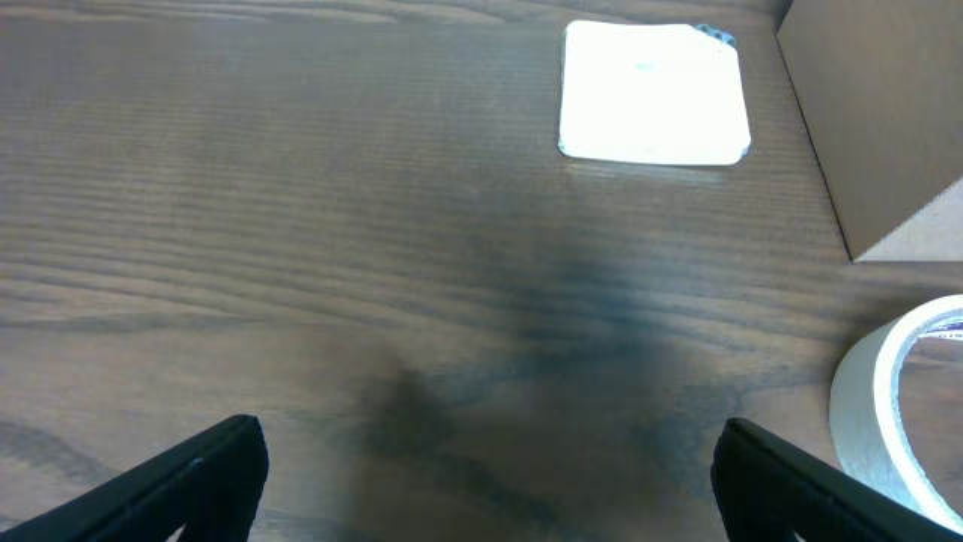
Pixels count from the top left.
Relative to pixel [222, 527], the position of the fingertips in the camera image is higher.
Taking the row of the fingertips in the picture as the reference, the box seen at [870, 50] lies above it.
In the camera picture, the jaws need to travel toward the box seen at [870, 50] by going up.
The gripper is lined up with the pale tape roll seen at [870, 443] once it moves 115 mm right and 36 mm down.
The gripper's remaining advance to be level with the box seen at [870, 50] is 130 mm.
